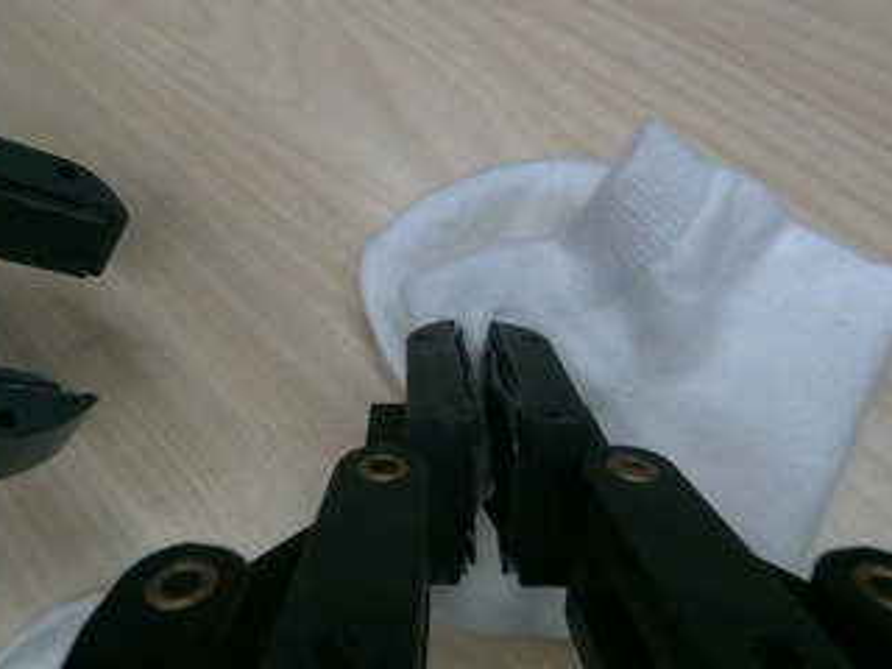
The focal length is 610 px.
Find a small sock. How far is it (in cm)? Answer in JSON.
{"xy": [695, 321], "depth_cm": 10.7}
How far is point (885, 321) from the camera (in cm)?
11.4
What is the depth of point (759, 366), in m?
0.10
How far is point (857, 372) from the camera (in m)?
0.11
